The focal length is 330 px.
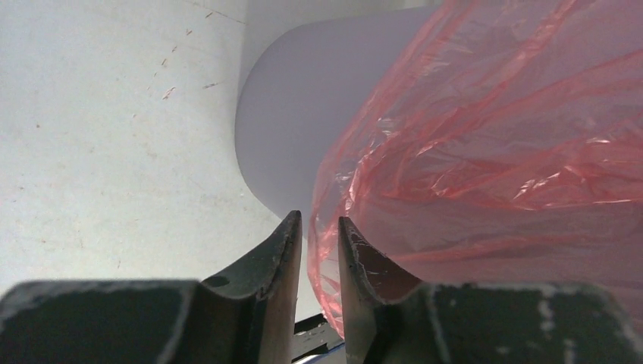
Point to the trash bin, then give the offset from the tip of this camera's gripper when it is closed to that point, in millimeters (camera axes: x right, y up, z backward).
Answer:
(292,114), offset (-19, 64, -71)

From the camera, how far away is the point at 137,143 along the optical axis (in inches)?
8.65

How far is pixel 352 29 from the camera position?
0.689 ft

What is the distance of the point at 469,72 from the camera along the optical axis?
11.6 cm

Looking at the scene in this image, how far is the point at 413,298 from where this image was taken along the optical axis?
1.36 inches

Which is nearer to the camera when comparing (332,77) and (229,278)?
(229,278)

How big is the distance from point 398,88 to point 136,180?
19.0 centimetres

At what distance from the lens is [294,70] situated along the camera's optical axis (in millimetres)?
226

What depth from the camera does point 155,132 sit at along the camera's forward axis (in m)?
0.225

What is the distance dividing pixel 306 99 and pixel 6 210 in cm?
18.6

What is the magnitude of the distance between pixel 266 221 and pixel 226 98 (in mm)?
126

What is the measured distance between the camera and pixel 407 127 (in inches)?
4.97

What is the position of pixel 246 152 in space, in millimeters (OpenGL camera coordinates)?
(-62, 25, -263)

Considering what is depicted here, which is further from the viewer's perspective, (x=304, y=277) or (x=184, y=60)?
(x=304, y=277)

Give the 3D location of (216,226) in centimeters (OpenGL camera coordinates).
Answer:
(-9.3, -3.8, -28.5)

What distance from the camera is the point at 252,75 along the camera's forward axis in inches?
10.09

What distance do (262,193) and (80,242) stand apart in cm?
13.0

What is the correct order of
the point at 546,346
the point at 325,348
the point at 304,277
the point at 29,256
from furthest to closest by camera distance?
the point at 325,348 → the point at 304,277 → the point at 29,256 → the point at 546,346
